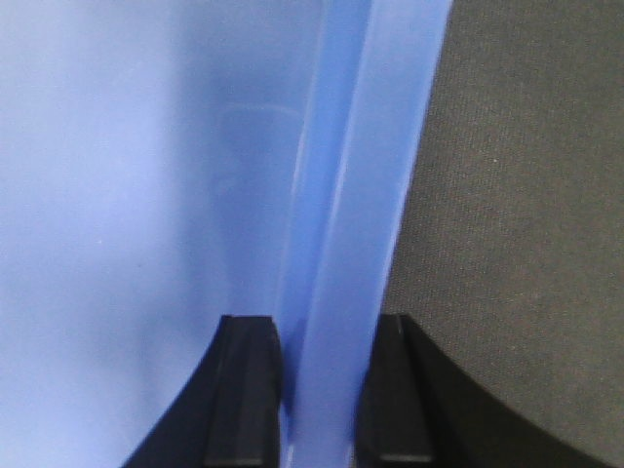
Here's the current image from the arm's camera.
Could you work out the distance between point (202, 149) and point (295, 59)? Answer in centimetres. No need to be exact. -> 4 cm
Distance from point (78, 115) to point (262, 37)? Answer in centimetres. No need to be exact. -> 6 cm
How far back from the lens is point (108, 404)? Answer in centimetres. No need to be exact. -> 15 cm
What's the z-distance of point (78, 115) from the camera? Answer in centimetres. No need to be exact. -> 13 cm
